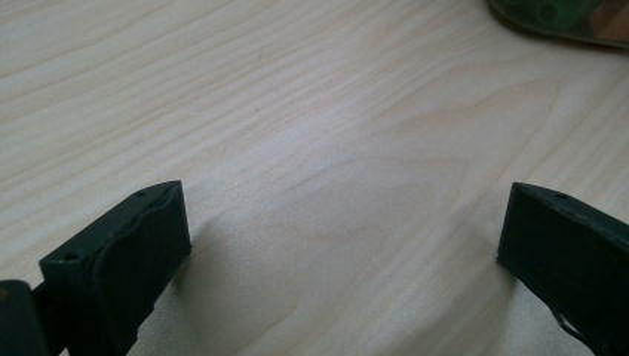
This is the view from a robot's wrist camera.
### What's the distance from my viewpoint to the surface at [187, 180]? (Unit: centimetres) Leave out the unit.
10.7

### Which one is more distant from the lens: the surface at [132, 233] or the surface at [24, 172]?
surface at [24, 172]

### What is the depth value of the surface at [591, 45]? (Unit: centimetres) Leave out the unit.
13.1

